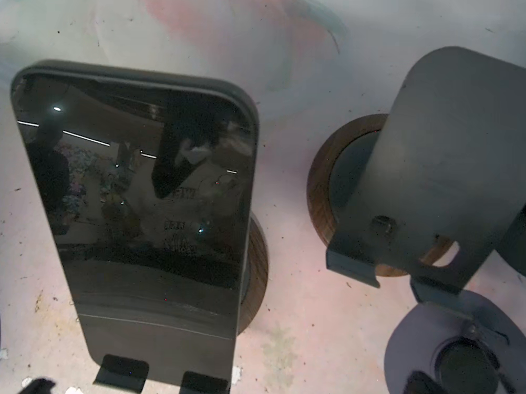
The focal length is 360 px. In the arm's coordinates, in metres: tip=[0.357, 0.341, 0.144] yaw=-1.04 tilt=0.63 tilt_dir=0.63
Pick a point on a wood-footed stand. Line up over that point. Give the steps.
Wood-footed stand: at (258, 277)
Where the gripper would land: (228, 343)
Offset right in the picture: about 0.015 m
Offset up in the picture: about 0.020 m
Picture right, in the arm's axes = (cos(yaw), sin(yaw)) = (cos(-1.04), sin(-1.04)) = (0.506, -0.862)
Picture up, in the arm's axes = (-sin(yaw), cos(yaw)) = (0.862, 0.506)
Move = offset right * picture right + offset up * picture up = 0.015 * (0.506, -0.862) + 0.020 * (0.862, 0.506) = (0.025, -0.003) m
New position = tip + move = (0.357, 0.341) + (0.025, -0.003) = (0.382, 0.338) m
Distance to move = sqrt(0.025^2 + (-0.003)^2) = 0.025 m
Lined up already (within 0.02 m)? 0.025 >= 0.02, so no
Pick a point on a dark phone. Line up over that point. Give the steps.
Dark phone: at (141, 211)
Where the gripper would land: (228, 343)
Offset right in the picture: about -0.025 m
Offset up in the picture: about 0.047 m
Picture right, in the arm's axes = (cos(yaw), sin(yaw)) = (cos(-1.04), sin(-1.04)) = (0.506, -0.862)
Picture up, in the arm's axes = (-sin(yaw), cos(yaw)) = (0.862, 0.506)
Move = offset right * picture right + offset up * picture up = -0.025 * (0.506, -0.862) + 0.047 * (0.862, 0.506) = (0.028, 0.045) m
New position = tip + move = (0.357, 0.341) + (0.028, 0.045) = (0.385, 0.386) m
Distance to move = sqrt(0.028^2 + 0.045^2) = 0.053 m
Lined up already (within 0.02 m)? 0.053 >= 0.02, so no
